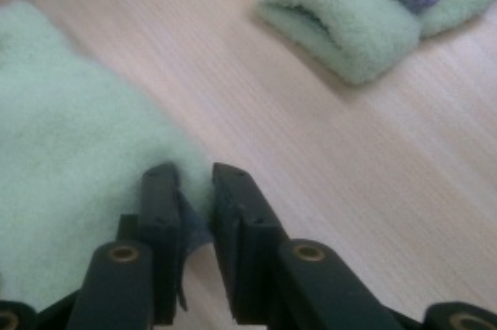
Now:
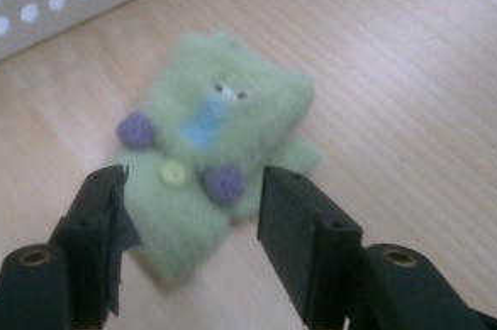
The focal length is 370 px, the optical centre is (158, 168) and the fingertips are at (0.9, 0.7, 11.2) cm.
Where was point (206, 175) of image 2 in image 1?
out of view
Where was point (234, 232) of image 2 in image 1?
[421, 50]
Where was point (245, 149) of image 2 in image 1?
out of view
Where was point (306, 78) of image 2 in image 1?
out of view
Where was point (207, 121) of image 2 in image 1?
out of view
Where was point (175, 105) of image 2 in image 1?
out of view
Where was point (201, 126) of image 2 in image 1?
out of view
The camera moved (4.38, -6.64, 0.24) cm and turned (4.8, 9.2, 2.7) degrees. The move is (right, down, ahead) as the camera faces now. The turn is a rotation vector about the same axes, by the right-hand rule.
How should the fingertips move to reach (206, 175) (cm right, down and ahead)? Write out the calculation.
In image 1: out of view, so can't triangulate
Estimated depth ≈ 15.2 cm
Right of the camera = (x − centre x) × depth ÷ focal length = (206 − 158) × 15.2 ÷ 370 = 2.0 cm
Down from the camera = (y − centre y) × depth ÷ focal length = (175 − 168) × 15.2 ÷ 370 = 0.3 cm
From the fingertips = (right, down, depth) − fingertips = (2.0, 0.3, 15.2) − (0.9, 0.7, 11.2) = (1.1, -0.4, 4.0) cm
Would closing now pinch that exact spot? no
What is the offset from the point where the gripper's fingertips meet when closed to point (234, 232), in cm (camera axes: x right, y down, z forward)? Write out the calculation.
In image 1: (421, 50)
Lens distortion: small
With the camera's turn undone = (421, 50) rotated by (-4.8, -9.2, -2.7) degrees = (331, 83)
Disparity in y = 83 − 232 = -149 px
Pixels from centre = 83 − 168 = -85 px
Depth = (focal length × move down − pixels from centre × move ahead) ÷ disparity = (370 × (-6.64) − (-85) × 0.24) ÷ (-149) = (-2456.8 − (-20.4)) ÷ (-149) = -2436.4 ÷ (-149) = 16.4 cm
Right of the camera = (x − centre x) × depth ÷ focal length = (234 − 158) × 16.4 ÷ 370 = 3.4 cm
Down from the camera = (y − centre y) × depth ÷ focal length = (232 − 168) × 16.4 ÷ 370 = 2.8 cm
From the fingertips = (right, down, depth) − fingertips = (3.4, 2.8, 16.4) − (0.9, 0.7, 11.2) = (2.5, 2.1, 5.2) cm
Would closing now pinch that exact spot? no
